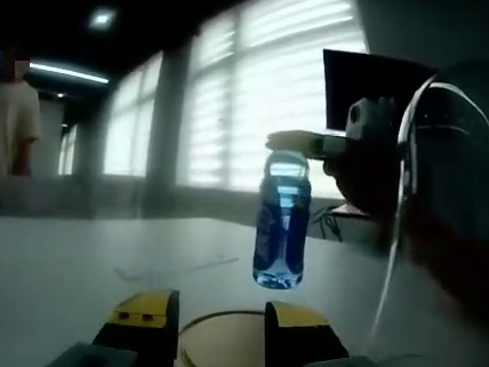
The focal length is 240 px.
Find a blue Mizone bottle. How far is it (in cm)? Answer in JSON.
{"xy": [282, 220], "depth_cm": 28.5}
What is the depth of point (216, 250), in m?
0.66
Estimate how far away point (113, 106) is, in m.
4.16
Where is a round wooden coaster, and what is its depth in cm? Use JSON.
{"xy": [218, 362], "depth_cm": 18.5}
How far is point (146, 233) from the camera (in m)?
0.80
